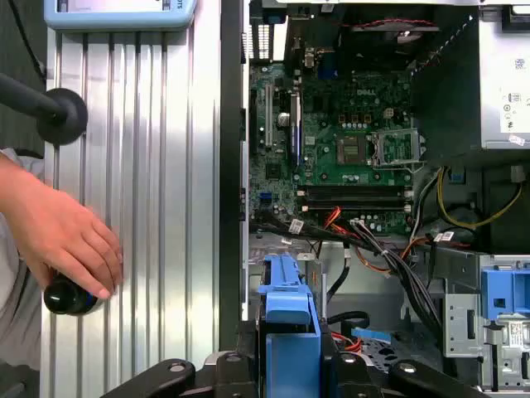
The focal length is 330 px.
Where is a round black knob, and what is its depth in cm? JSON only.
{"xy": [66, 298], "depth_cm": 42.2}
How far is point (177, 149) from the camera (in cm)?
48.2
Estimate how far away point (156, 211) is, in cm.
47.9
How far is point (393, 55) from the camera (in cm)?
38.9
